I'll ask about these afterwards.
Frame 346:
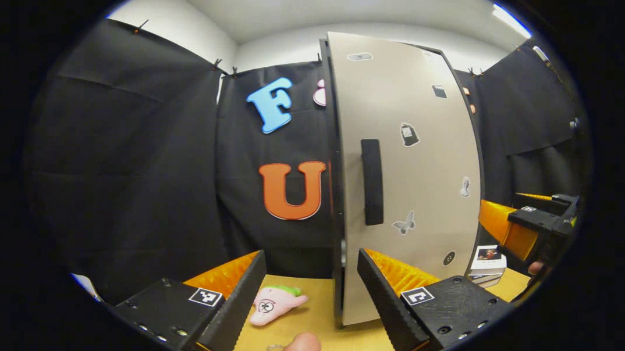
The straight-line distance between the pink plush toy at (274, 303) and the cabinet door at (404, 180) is 57.9 centimetres.
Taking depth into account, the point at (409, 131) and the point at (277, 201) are 69.3 centimetres apart.
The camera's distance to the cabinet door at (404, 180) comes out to 33.1 centimetres.
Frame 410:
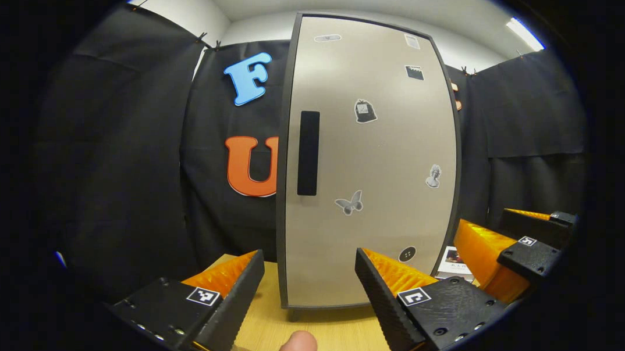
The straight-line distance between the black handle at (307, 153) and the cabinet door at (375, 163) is 12.4 centimetres.
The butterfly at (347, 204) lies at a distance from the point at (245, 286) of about 25.0 centimetres.
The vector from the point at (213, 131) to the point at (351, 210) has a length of 85.8 centimetres.
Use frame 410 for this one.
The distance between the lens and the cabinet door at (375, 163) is 32.2 centimetres.
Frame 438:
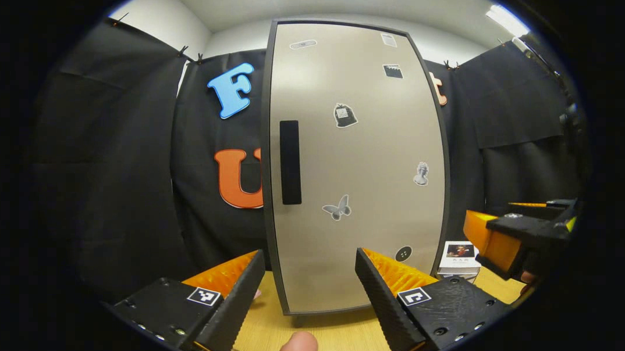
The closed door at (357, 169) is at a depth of 32.8 centimetres.
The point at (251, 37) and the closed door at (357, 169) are 145.4 centimetres apart.
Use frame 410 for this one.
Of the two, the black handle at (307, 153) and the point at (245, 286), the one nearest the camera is the point at (245, 286).
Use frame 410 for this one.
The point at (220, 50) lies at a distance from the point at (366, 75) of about 117.6 centimetres.
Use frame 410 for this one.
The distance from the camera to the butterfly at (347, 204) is 32.1 centimetres.
